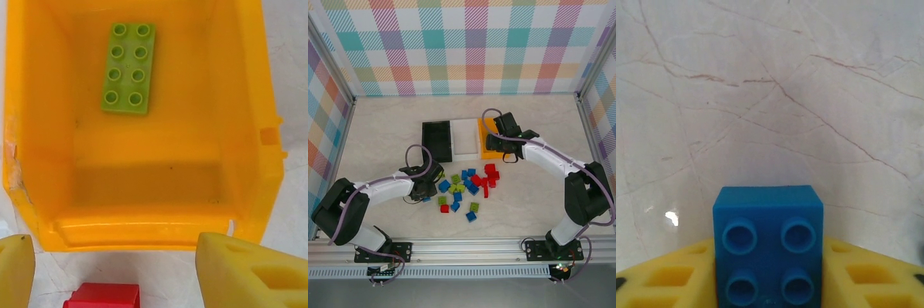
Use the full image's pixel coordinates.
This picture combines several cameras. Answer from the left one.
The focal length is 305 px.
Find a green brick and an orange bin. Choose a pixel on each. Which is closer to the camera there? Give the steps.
Green brick: at (128, 66), depth ≈ 20.6 cm
Orange bin: at (252, 103), depth ≈ 12.7 cm
Comparison: 12.7 < 20.6
Answer: orange bin
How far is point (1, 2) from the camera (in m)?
0.156
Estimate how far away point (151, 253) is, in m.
0.199
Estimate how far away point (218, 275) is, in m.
0.075
